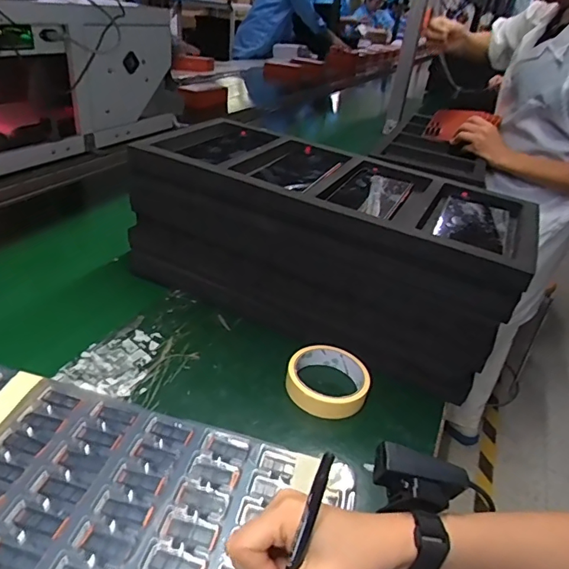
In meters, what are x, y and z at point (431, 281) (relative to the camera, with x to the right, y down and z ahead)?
(0.154, -0.003, 0.494)

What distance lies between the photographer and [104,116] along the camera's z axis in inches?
47.21

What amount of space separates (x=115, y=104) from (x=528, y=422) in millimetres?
1626

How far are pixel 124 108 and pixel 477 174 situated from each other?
90.6 cm

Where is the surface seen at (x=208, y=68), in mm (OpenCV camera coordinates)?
(-420, -1191, 2608)

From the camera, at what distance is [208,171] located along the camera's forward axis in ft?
1.828

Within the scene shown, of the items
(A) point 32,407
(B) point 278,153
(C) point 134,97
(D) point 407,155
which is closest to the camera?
(A) point 32,407

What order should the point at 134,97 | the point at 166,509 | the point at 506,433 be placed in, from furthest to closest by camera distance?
the point at 506,433 → the point at 134,97 → the point at 166,509

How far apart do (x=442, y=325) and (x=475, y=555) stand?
0.744 feet

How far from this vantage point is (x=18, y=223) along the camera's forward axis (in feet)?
3.868

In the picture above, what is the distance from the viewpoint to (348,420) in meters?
0.511

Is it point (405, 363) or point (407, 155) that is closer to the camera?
point (405, 363)

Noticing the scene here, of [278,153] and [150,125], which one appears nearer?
[278,153]

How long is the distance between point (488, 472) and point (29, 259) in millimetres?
1402

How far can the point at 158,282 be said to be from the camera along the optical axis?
68.4cm

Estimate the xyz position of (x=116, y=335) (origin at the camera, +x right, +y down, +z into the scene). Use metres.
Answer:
(-0.203, 0.061, 0.572)

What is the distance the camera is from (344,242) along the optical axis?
0.523 metres

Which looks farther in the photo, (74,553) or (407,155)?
(407,155)

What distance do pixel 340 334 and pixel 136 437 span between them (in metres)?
0.261

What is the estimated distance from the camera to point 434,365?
0.533m

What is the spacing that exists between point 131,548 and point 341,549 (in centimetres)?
16.1

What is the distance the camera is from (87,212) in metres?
1.238

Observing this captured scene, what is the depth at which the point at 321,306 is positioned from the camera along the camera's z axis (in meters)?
0.570
